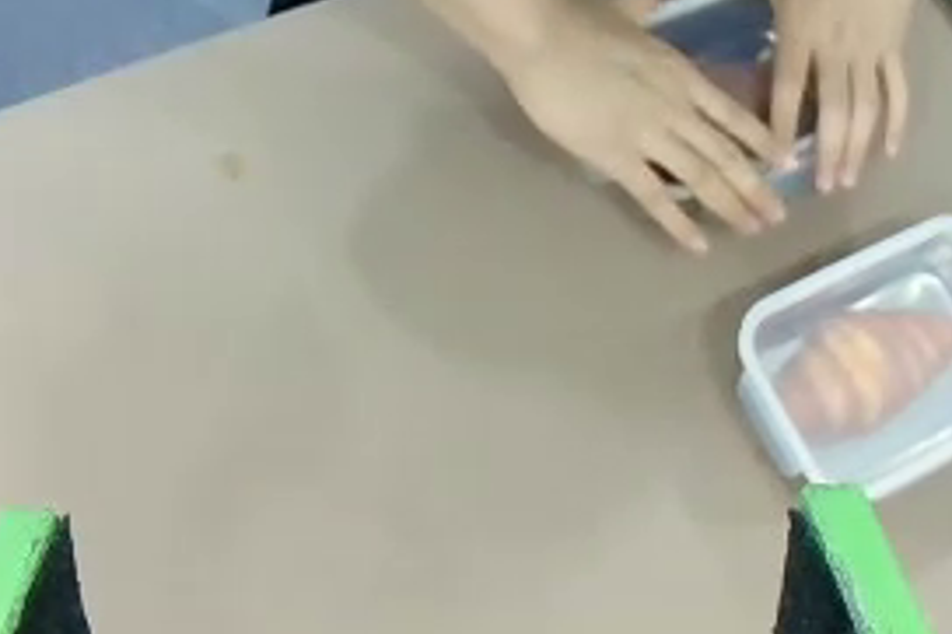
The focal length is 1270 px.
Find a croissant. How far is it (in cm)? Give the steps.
Location: (866, 362)
Opposite edges: (873, 313), (873, 429)
Size in the image = 429 - 313 = 116 px
Physical size: about 7.1 cm
Depth = focal length * physical size / size in the image = 1270 * 7.1 / 116 = 77.7 cm
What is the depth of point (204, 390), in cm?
74.5
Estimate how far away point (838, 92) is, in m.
0.766
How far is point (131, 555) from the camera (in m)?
0.703
